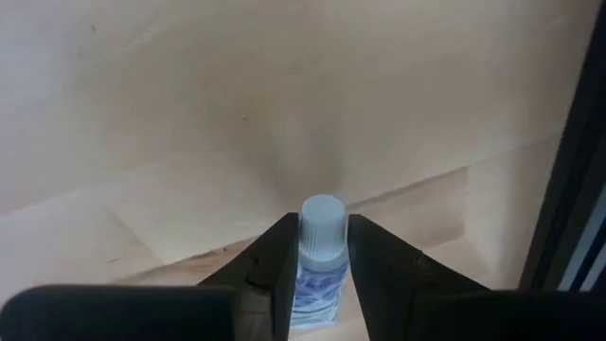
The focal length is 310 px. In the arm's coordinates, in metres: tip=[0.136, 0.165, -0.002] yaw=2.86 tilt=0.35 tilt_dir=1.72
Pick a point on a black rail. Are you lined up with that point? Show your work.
Black rail: pixel (568, 189)
Spot straight below the gripper: (330, 225)
Gap right in the image ≈ 0.113 m
Gap up in the image ≈ -0.009 m (measured in the arm's xy plane; from this camera angle, the point appears above the landing spot)
Image right, in the arm's axes = (cos(yaw), sin(yaw)) = (cos(2.86), sin(2.86)) = (-0.961, 0.278)
Image up, in the arm's axes = (-sin(yaw), cos(yaw)) = (-0.278, -0.961)
Move = gap right × image right + gap up × image up = 0.113 × (-0.961, 0.278) + (-0.009) × (-0.278, -0.961) = (-0.106, 0.040) m
New position = tip + move = (0.136, 0.165) + (-0.106, 0.040) = (0.030, 0.205) m
Length of the move = √((-0.106)² + 0.040²) = 0.113 m
Lined up (within 0.02 m)? 0.113 ≥ 0.02, so no
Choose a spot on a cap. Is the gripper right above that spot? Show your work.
Cap: pixel (323, 228)
Spot straight below the gripper: (330, 225)
Gap right in the image ≈ -0.003 m
Gap up in the image ≈ 0.001 m
Image right, in the arm's axes = (cos(yaw), sin(yaw)) = (cos(2.86), sin(2.86)) = (-0.961, 0.278)
Image up, in the arm's axes = (-sin(yaw), cos(yaw)) = (-0.278, -0.961)
Move = gap right × image right + gap up × image up = -0.003 × (-0.961, 0.278) + 0.001 × (-0.278, -0.961) = (0.003, -0.002) m
New position = tip + move = (0.136, 0.165) + (0.003, -0.002) = (0.139, 0.163) m
Length of the move = √(0.003² + (-0.002)²) = 0.004 m
Lined up (within 0.02 m)? 0.004 < 0.02, so yes
